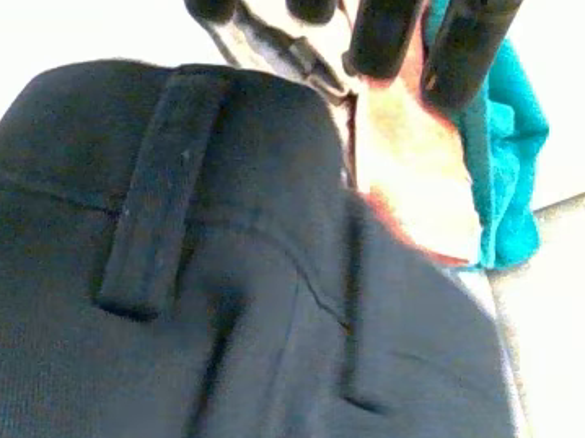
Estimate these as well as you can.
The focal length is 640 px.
depth to the surface at <517, 258> (cm) = 80.2
depth to the surface at <576, 329> (cm) = 75.9
depth at the surface at <517, 316> (cm) = 80.8
the surface at <488, 122> camera range (cm) = 58.0
the surface at <507, 306> ↔ the surface at <501, 290> distance (cm) = 2.7
the surface at <523, 219> camera distance (cm) = 78.2
Distance (the surface at <523, 219>, the surface at <488, 122>) (cm) = 23.9
